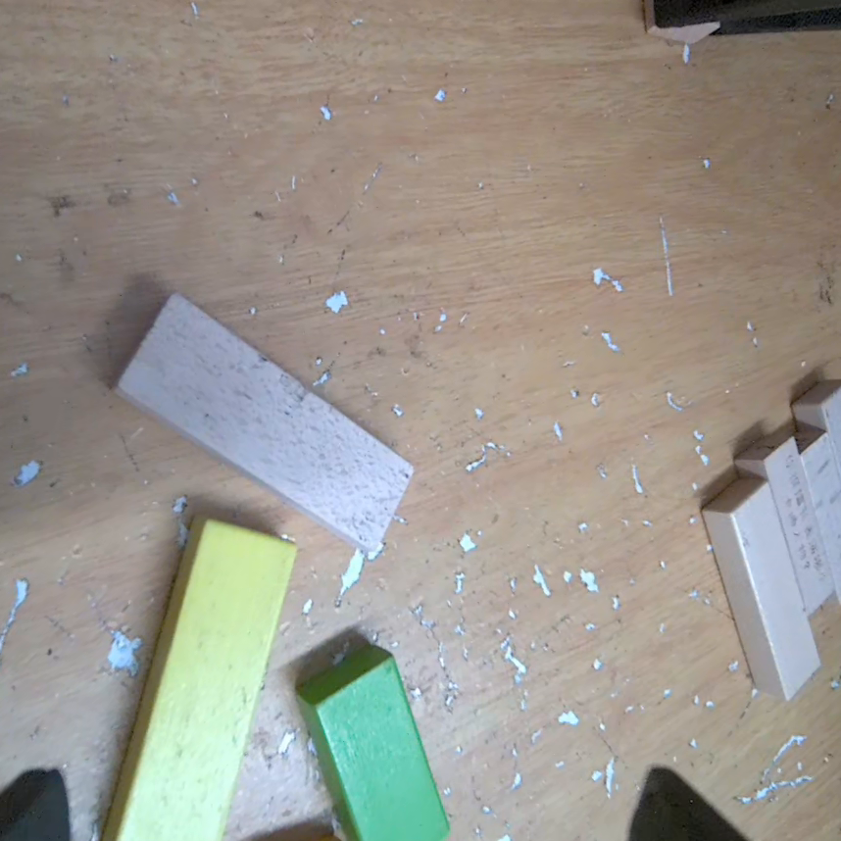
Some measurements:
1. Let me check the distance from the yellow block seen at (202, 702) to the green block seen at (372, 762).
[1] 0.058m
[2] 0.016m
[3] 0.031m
1
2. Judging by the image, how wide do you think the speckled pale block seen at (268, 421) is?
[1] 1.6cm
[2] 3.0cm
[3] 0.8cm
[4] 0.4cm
2
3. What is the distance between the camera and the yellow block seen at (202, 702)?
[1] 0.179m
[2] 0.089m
1
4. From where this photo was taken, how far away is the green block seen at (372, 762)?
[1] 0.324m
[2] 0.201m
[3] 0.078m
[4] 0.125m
2
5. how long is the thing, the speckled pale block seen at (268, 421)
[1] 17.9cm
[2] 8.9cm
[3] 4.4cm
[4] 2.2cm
2
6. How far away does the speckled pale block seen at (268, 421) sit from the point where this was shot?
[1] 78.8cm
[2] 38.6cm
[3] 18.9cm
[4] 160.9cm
3
